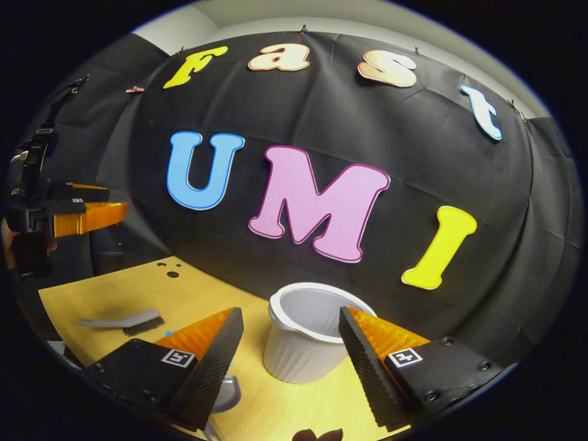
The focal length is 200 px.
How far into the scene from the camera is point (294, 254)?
0.607m

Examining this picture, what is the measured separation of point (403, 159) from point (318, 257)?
411 millimetres

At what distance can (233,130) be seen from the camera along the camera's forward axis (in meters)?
0.575

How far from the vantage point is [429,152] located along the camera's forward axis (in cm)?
42.1

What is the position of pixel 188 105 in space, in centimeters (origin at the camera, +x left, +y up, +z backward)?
(43.4, 54.9, -59.6)

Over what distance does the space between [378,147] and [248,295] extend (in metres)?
0.752

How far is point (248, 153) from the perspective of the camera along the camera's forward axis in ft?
1.902

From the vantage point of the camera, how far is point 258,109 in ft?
1.760

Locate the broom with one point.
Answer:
(125, 321)

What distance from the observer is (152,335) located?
327mm

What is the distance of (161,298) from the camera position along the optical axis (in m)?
0.510

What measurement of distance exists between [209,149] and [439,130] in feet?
2.462

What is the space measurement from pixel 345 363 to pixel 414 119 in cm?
81.9

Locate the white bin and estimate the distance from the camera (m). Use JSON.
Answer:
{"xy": [303, 349], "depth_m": 0.268}

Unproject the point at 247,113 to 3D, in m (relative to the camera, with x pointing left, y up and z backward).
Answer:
(0.150, 0.403, -0.549)

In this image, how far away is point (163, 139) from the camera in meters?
0.672

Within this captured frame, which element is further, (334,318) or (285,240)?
(285,240)

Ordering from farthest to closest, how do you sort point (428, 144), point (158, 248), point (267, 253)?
1. point (158, 248)
2. point (267, 253)
3. point (428, 144)

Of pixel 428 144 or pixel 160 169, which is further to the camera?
pixel 160 169
